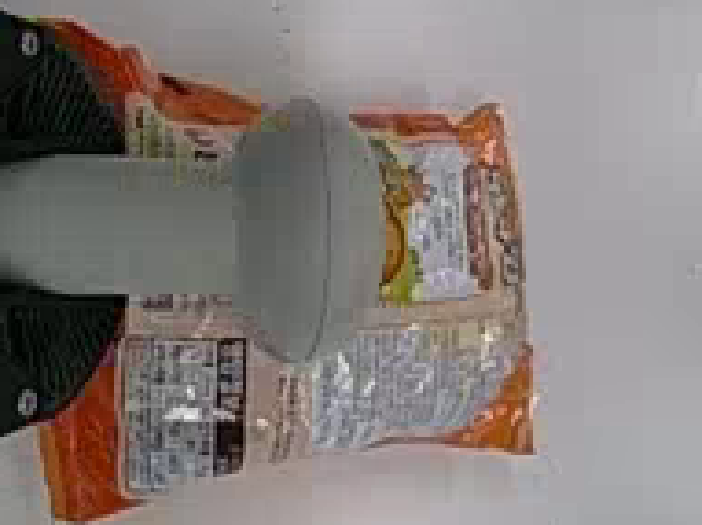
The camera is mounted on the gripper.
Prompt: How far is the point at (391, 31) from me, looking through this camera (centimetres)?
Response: 40.4 cm

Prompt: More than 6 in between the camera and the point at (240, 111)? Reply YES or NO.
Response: YES

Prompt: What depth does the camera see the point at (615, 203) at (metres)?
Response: 0.502 m

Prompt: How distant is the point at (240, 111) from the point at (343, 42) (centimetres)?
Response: 11.0 cm

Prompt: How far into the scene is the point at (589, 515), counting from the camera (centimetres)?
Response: 46.6 cm

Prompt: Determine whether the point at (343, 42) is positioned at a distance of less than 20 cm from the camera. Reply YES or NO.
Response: NO

